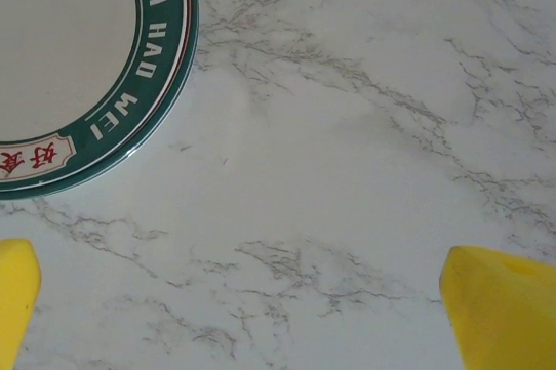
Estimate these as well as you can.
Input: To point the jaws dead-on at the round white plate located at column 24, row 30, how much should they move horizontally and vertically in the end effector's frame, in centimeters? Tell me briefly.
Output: Move the gripper 12.0 cm left and 1.8 cm up.
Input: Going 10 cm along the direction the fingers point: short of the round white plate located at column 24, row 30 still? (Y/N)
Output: Y
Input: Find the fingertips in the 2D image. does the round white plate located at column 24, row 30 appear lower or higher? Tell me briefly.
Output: The round white plate located at column 24, row 30 is higher in the 2D image.
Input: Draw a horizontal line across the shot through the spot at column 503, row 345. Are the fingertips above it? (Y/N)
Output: Y.
